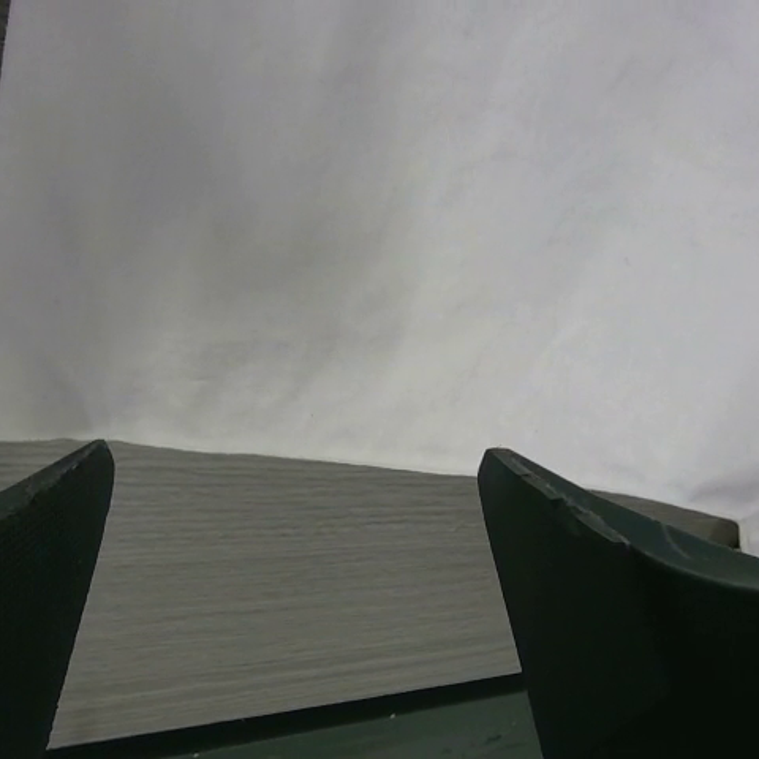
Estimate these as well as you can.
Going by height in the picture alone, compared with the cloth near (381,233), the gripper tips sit lower.
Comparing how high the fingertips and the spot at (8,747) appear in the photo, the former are higher.
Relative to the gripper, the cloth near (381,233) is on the right.
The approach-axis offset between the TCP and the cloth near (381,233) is 0.059 metres.
